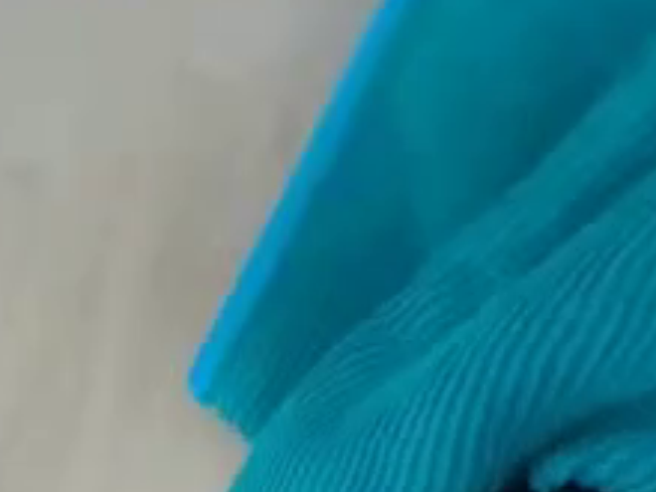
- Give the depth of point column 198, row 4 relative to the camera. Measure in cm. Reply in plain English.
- Point column 198, row 4 sits about 15cm away.
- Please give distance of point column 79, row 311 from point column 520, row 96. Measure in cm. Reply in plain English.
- ~8cm
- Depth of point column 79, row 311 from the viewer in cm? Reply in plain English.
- 16cm from the camera.
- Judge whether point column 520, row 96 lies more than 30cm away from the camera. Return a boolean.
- false
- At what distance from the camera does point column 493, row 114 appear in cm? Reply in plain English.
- Roughly 13cm from the viewpoint.
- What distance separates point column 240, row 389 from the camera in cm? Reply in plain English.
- Roughly 13cm.
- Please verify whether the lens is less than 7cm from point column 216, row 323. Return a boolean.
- false
